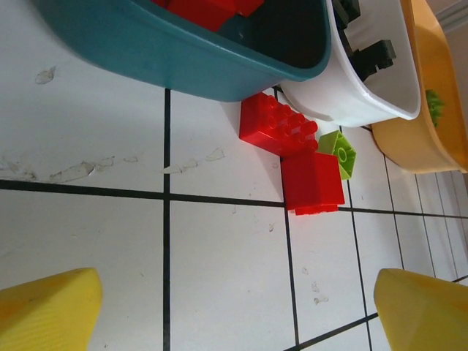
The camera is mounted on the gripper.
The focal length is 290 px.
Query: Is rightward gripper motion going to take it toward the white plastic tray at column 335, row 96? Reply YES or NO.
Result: YES
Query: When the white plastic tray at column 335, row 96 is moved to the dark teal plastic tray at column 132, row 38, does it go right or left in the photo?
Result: left
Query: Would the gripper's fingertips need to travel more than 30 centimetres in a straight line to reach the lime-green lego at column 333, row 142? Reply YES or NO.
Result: NO
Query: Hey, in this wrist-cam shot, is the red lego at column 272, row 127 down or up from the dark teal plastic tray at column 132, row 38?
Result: down
